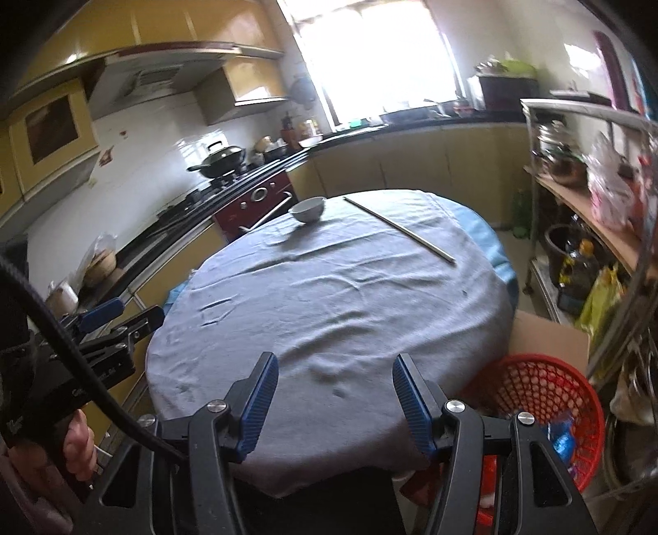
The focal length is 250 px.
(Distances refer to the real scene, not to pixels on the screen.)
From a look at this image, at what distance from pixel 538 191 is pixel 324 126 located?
172.6cm

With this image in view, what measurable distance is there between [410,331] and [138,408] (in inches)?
31.04

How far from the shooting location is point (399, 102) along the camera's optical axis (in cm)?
154.4

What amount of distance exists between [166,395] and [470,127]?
1.70 meters

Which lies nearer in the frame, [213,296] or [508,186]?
[213,296]

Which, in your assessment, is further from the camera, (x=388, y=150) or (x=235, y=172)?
(x=388, y=150)

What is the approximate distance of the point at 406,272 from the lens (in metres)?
0.41

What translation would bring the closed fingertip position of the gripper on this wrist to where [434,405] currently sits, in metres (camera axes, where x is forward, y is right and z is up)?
(-0.050, 0.036, -0.005)

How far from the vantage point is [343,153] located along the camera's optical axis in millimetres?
1435

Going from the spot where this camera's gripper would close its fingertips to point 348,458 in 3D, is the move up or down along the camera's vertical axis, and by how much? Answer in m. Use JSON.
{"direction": "down", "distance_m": 0.137}

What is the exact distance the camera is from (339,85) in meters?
1.60

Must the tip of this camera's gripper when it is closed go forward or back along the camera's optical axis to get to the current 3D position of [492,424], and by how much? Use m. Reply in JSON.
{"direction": "back", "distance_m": 0.061}

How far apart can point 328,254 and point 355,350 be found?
0.28 m

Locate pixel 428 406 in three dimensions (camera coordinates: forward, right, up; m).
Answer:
(0.079, 0.034, -0.041)

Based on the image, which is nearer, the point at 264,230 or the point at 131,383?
the point at 131,383

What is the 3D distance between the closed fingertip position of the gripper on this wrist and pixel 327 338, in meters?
0.23

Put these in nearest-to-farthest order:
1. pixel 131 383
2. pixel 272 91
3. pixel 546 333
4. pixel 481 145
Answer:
pixel 546 333, pixel 131 383, pixel 481 145, pixel 272 91

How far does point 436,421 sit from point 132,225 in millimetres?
1427

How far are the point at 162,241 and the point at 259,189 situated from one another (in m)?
0.55

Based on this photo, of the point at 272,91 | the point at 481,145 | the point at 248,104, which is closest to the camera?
the point at 481,145

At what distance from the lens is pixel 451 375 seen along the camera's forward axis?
24.6 centimetres

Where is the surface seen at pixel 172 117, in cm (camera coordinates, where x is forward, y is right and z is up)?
(105.3, -99.1, 106.8)

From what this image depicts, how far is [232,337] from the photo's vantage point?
433 millimetres

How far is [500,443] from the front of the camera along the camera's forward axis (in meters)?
0.06

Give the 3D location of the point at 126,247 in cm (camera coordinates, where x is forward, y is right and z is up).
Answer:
(93.3, -101.8, 20.9)

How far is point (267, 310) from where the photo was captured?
0.46 metres

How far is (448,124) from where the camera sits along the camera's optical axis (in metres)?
1.10
